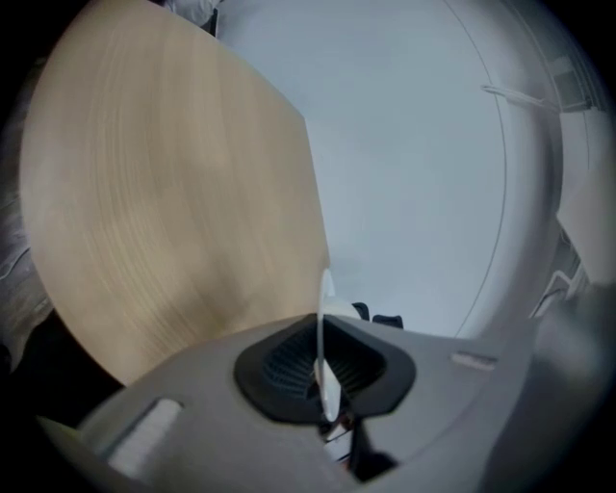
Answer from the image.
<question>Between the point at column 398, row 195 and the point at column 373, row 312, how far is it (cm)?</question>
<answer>90.2 centimeters.</answer>
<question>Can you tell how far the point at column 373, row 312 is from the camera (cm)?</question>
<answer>107.6 centimeters.</answer>
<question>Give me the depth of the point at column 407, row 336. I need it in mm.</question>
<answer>62 millimeters.</answer>
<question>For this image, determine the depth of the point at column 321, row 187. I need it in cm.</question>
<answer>80.1 centimeters.</answer>
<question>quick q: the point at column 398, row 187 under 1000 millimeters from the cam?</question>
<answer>Yes.</answer>
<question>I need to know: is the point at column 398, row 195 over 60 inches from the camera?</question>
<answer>No.</answer>
